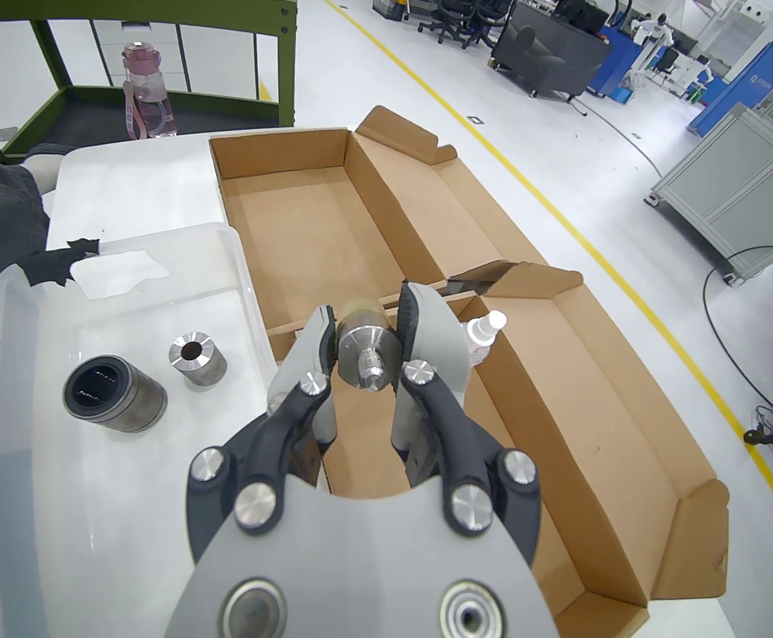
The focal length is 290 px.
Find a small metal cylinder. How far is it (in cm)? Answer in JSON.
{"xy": [98, 382], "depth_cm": 23.5}
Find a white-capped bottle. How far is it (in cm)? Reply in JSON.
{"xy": [481, 331], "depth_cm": 23.8}
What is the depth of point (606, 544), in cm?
23.5
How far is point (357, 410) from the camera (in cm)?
30.8
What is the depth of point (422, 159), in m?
0.563
